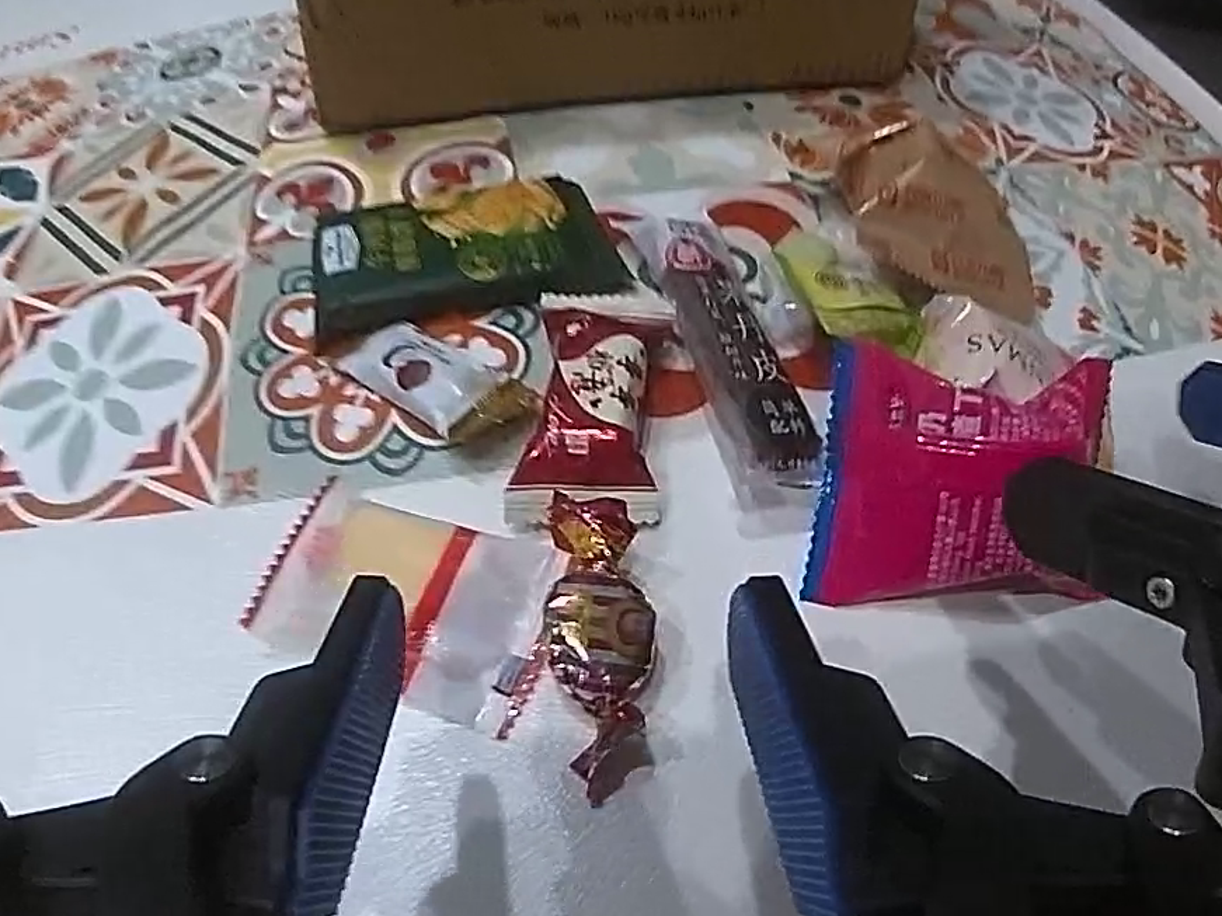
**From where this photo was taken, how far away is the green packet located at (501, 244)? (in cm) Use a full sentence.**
Relative to the camera, the green packet located at (501, 244) sits at a depth of 24.1 cm.

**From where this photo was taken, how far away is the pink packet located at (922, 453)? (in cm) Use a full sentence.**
Relative to the camera, the pink packet located at (922, 453) sits at a depth of 16.8 cm.

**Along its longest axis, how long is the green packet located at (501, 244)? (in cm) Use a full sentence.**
End to end, the green packet located at (501, 244) spans about 8.5 cm.

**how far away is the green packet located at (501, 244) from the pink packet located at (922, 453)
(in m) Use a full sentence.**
distance from the pink packet located at (922, 453) to the green packet located at (501, 244) is roughly 0.129 m

